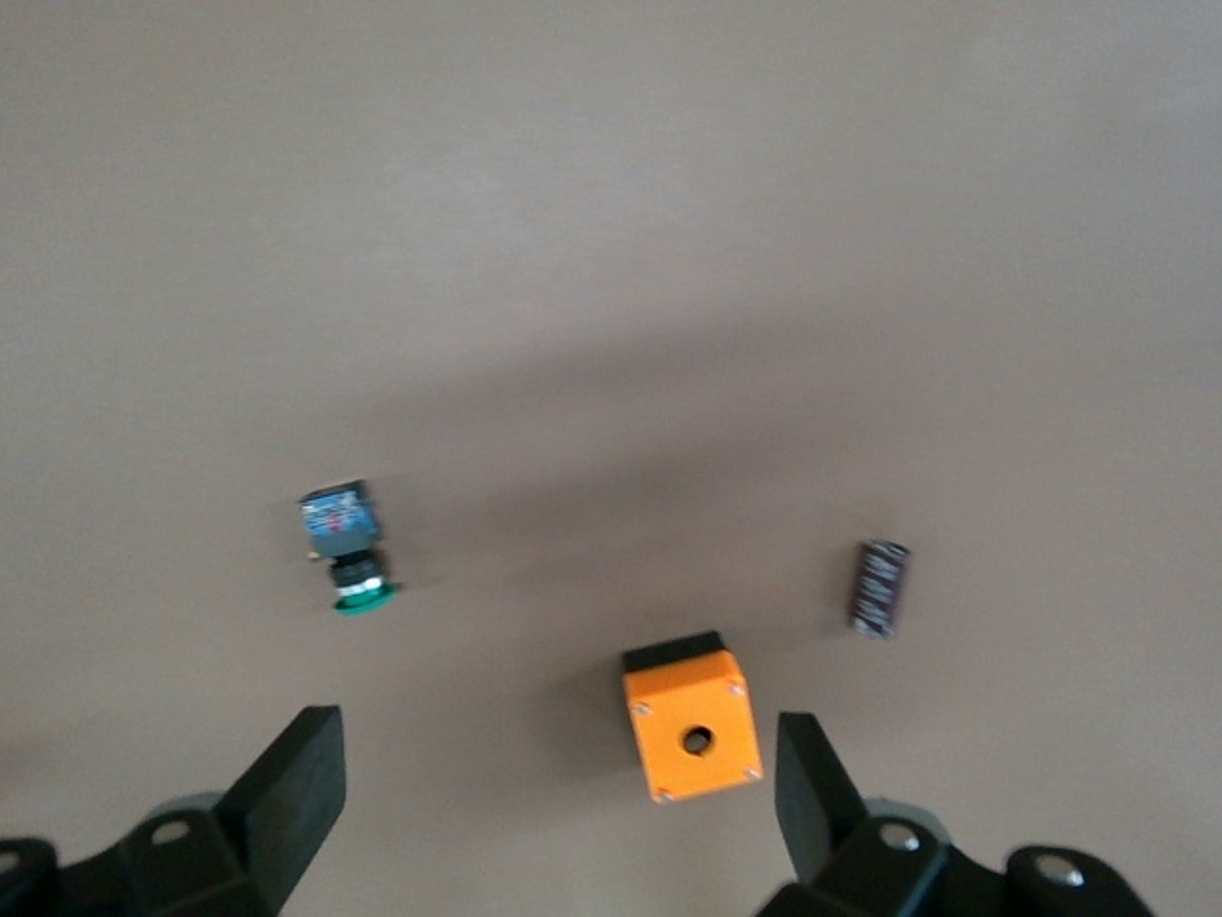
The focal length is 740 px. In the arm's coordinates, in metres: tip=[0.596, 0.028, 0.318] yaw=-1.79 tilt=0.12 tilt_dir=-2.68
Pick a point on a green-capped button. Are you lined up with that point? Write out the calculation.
Green-capped button: at (348, 554)
Where the gripper would land: (556, 452)
Offset right in the picture ~ -0.131 m
Offset up in the picture ~ -0.058 m
Picture right, in the arm's axes = (cos(yaw), sin(yaw)) = (cos(-1.79), sin(-1.79)) = (-0.217, -0.976)
Picture up, in the arm's axes = (-sin(yaw), cos(yaw)) = (0.976, -0.217)
Move = offset right * picture right + offset up * picture up = -0.131 * (-0.217, -0.976) + (-0.058) * (0.976, -0.217) = (-0.028, 0.140) m
New position = tip + move = (0.596, 0.028) + (-0.028, 0.140) = (0.568, 0.168) m
Length of the move = sqrt((-0.028)**2 + 0.140**2) = 0.143 m
Lined up (within 0.02 m)? 0.143 >= 0.02, so no
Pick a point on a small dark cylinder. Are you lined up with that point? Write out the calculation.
Small dark cylinder: at (879, 589)
Where the gripper would land: (556, 452)
Offset right in the picture ~ 0.214 m
Offset up in the picture ~ -0.097 m
Picture right, in the arm's axes = (cos(yaw), sin(yaw)) = (cos(-1.79), sin(-1.79)) = (-0.217, -0.976)
Picture up, in the arm's axes = (-sin(yaw), cos(yaw)) = (0.976, -0.217)
Move = offset right * picture right + offset up * picture up = 0.214 * (-0.217, -0.976) + (-0.097) * (0.976, -0.217) = (-0.141, -0.188) m
New position = tip + move = (0.596, 0.028) + (-0.141, -0.188) = (0.455, -0.160) m
Length of the move = sqrt((-0.141)**2 + (-0.188)**2) = 0.235 m
Lined up (within 0.02 m)? 0.235 >= 0.02, so no
